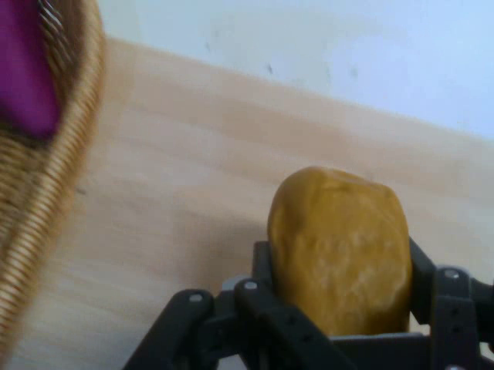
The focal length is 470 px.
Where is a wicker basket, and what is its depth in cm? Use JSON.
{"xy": [67, 36], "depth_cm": 27.3}
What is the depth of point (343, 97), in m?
0.306
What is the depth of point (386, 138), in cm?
29.5
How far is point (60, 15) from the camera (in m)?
0.277
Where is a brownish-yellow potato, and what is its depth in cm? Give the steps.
Pixel: (338, 229)
Edges: (271, 252), (408, 248)
Span in the image = sqrt((408 - 271)^2 + (252 - 248)^2) = 137 px
Physical span ≈ 4.5 cm
Distance from the camera = focal length * physical span / span in the image = 470 * 4.5 / 137 = 15.4 cm
